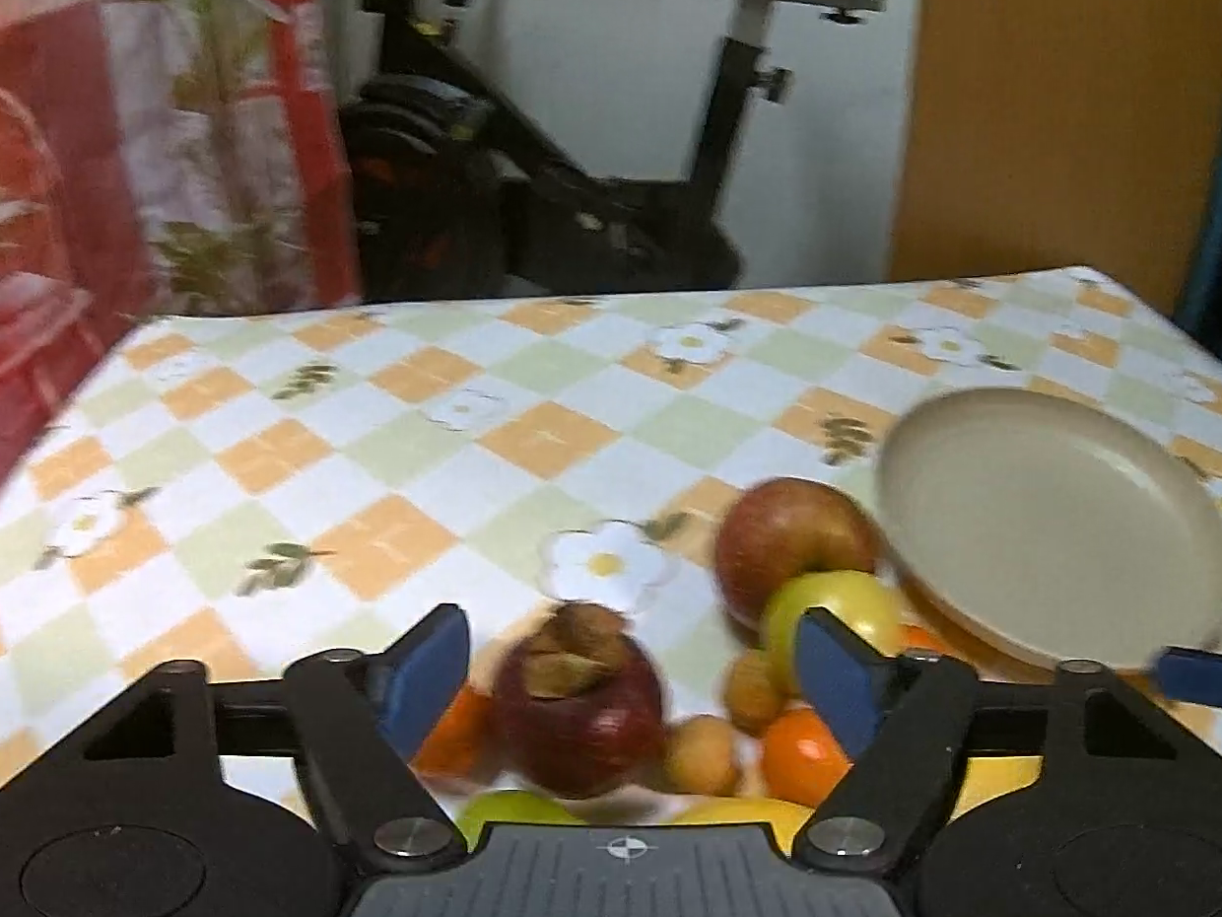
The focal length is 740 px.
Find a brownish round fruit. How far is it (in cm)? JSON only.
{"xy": [788, 528], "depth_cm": 26.0}
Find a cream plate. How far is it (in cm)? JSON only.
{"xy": [1056, 532], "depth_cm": 31.8}
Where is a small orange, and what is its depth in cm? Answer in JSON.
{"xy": [448, 754], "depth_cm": 22.0}
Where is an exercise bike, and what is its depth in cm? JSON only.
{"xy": [465, 194], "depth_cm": 115.1}
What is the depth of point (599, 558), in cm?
32.4
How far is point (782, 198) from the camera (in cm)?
126.7
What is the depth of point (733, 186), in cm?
128.4
